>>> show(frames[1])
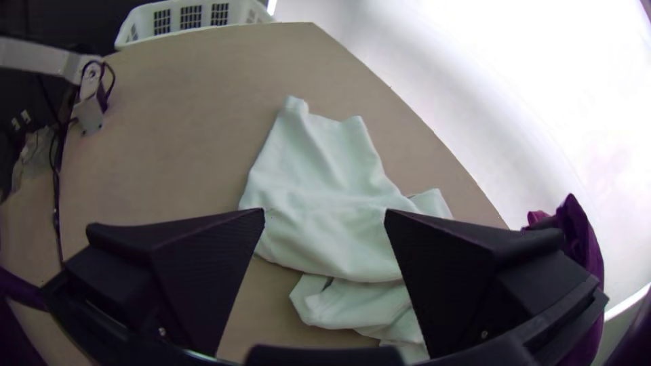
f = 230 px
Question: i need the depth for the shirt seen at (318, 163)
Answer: 0.360 m

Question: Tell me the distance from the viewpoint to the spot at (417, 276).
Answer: 0.077 m

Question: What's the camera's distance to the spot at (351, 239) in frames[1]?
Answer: 0.281 m

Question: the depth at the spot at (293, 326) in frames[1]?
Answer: 0.209 m

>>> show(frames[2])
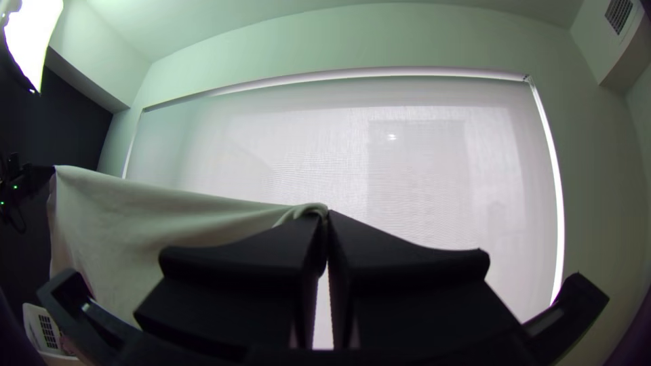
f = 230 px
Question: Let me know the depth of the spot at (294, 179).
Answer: 0.664 m

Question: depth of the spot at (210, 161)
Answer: 0.751 m

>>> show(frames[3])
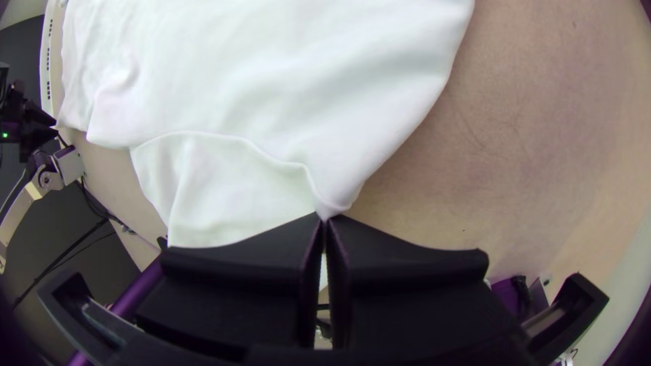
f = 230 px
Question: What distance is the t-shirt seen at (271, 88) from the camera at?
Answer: 0.104 m

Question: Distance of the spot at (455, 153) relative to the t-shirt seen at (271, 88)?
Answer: 0.095 m

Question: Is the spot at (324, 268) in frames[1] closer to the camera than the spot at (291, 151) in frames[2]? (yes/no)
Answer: Yes

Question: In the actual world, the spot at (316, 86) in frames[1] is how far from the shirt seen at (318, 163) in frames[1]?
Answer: 0.203 m

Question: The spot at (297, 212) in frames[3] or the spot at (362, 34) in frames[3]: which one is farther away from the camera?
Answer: The spot at (297, 212) in frames[3]

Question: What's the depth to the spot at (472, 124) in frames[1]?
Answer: 0.497 m

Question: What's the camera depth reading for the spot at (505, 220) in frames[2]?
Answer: 0.493 m

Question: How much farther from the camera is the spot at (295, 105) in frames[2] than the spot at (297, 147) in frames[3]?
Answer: 0.638 m

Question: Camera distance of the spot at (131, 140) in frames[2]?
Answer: 0.915 m

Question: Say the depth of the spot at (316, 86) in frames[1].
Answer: 0.486 m

